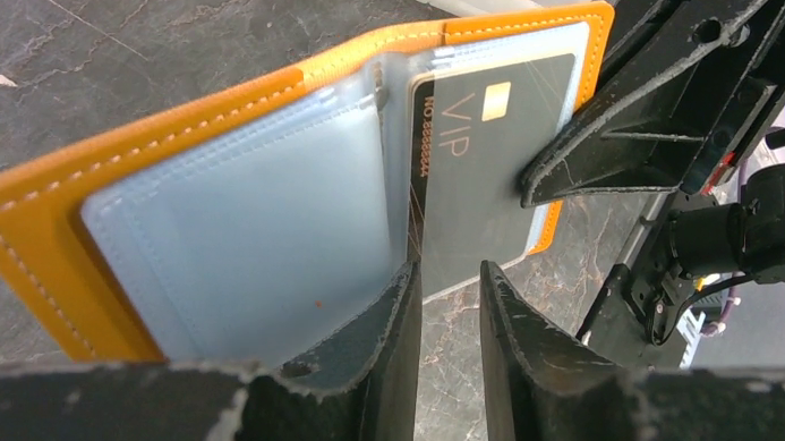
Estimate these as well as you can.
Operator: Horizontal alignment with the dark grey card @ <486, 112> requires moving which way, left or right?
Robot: right
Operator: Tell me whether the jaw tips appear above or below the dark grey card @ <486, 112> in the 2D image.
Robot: below
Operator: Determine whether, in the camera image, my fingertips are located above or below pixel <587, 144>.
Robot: below
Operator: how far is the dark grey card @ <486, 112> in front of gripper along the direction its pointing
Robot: approximately 2.9 centimeters
